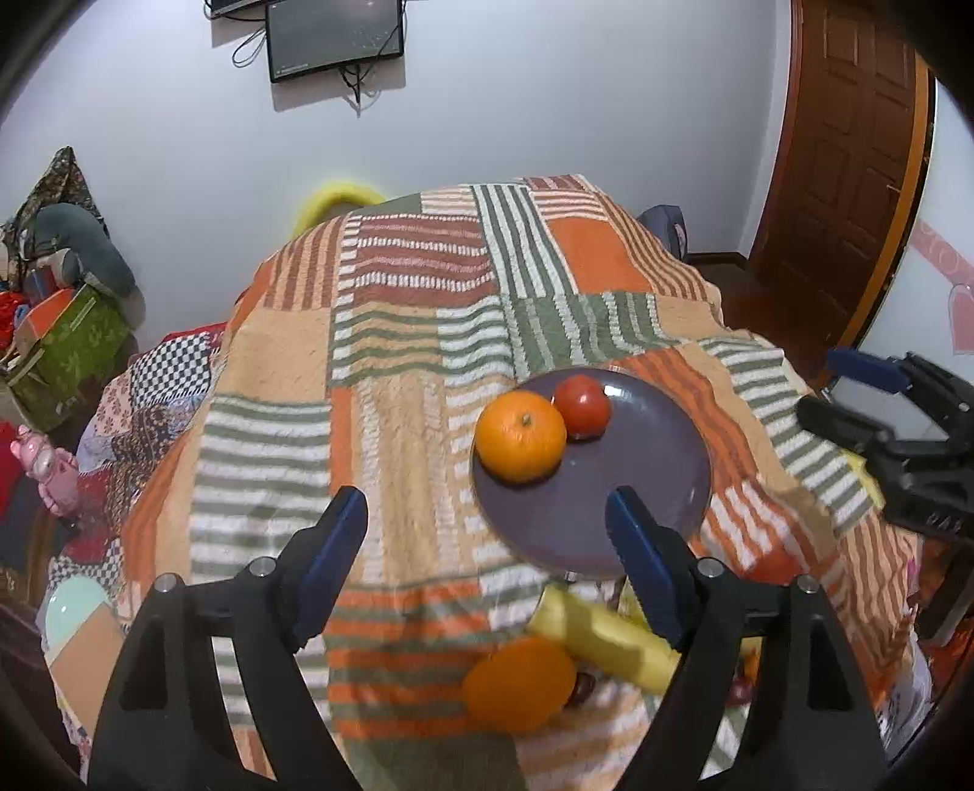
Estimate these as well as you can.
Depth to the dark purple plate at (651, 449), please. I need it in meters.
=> Approximately 0.288 m.
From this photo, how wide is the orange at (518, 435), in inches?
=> Approximately 2.5 in.
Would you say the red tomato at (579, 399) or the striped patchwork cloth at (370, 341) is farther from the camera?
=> The striped patchwork cloth.
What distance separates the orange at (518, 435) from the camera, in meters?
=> Approximately 0.253 m.
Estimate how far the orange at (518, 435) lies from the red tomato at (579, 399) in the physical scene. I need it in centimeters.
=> Approximately 6.1 cm.
